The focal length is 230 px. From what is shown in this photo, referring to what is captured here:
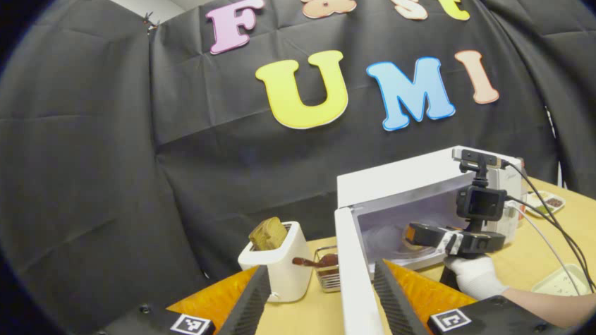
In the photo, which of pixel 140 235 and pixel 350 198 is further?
pixel 140 235

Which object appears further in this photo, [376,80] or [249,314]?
[376,80]

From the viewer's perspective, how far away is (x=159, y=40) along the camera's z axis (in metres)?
0.854

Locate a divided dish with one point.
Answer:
[544, 204]

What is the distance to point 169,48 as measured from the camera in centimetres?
86.0

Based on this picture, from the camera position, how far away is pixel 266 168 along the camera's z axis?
83.8cm

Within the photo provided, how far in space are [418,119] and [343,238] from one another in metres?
0.753

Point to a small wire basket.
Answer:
(328,264)

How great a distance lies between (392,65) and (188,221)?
1.151m

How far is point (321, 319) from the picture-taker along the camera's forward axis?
0.423 metres

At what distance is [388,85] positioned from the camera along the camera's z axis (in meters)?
0.820

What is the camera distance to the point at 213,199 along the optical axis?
2.767ft

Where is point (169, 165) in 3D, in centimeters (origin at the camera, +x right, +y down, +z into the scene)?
(-53.4, -0.9, 82.6)

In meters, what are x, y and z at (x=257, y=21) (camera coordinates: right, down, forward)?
(-0.218, -0.801, 0.866)

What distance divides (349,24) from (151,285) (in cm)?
147.7

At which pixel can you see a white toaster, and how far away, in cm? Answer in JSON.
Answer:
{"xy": [278, 261], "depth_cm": 47.6}

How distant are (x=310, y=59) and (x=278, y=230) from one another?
752 mm

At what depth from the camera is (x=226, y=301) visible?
9.3cm

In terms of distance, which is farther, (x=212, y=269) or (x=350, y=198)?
(x=212, y=269)

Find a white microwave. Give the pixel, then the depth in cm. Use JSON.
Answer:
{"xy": [409, 180], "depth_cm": 46.9}

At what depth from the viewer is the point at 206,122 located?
0.835 meters
